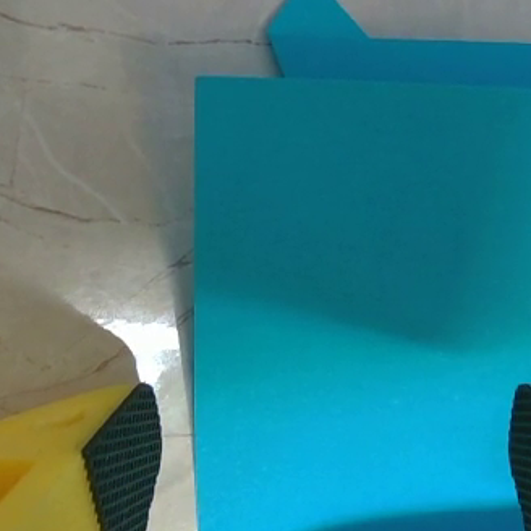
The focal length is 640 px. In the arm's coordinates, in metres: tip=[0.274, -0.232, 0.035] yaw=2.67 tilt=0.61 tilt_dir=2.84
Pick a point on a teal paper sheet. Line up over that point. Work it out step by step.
Teal paper sheet: pixel (442, 224)
Going straight down, the gripper lands at: (279, 364)
Error right in the image ≈ 0.026 m
Error up in the image ≈ 0.021 m
Image right, in the arm's axes = (cos(yaw), sin(yaw)) = (cos(2.67), sin(2.67)) = (-0.891, 0.454)
Image up, in the arm's axes = (-sin(yaw), cos(yaw)) = (-0.454, -0.891)
Move = error right · image right + error up · image up = 0.026 · (-0.891, 0.454) + 0.021 · (-0.454, -0.891) = (-0.033, -0.007) m
Target = tip + move = (0.274, -0.232) + (-0.033, -0.007) = (0.241, -0.239) m
Distance to move = √((-0.033)² + (-0.007)²) = 0.034 m
Lined up already (within 0.02 m)? 0.034 ≥ 0.02, so no
